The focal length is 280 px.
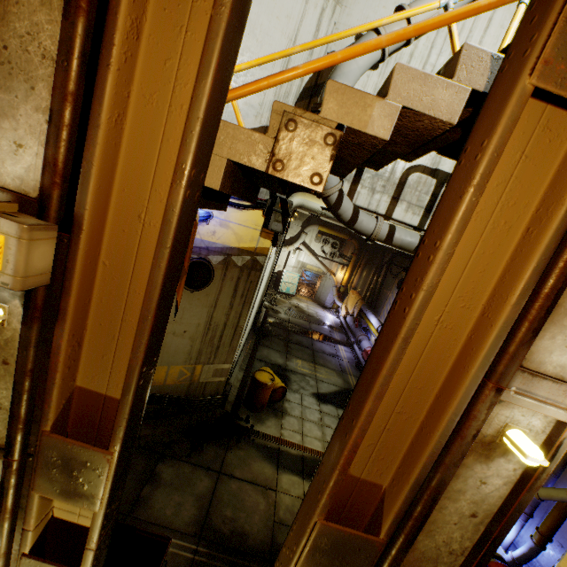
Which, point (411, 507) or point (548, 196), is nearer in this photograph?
point (548, 196)

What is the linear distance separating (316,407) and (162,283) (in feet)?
35.6

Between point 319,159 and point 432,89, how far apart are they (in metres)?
0.89

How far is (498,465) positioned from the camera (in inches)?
66.9

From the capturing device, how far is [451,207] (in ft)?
4.57

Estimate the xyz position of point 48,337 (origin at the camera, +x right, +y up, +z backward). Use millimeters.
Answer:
(-1378, -314, -1661)

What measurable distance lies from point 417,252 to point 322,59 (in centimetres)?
156

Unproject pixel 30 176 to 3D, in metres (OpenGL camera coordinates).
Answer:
(-1.29, 0.55, -1.45)

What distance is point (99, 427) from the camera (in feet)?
6.17

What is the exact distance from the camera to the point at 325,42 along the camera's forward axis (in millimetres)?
3463

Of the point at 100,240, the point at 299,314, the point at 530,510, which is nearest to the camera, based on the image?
the point at 100,240

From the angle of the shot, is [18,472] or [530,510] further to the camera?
[530,510]

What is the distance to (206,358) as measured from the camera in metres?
7.61

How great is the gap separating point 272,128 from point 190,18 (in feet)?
2.64

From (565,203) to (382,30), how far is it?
5486 millimetres

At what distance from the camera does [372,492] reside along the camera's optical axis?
1.89 meters

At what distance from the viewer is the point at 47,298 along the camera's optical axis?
1572 millimetres

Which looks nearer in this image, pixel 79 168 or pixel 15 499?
pixel 79 168

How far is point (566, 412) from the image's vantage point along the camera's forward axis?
60.9 inches

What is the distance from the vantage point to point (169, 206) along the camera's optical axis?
138 cm

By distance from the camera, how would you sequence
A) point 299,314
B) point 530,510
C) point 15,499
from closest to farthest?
point 15,499 → point 530,510 → point 299,314

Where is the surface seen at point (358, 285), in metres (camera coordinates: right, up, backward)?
(6.54, -0.19, -24.75)

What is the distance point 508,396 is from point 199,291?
617cm
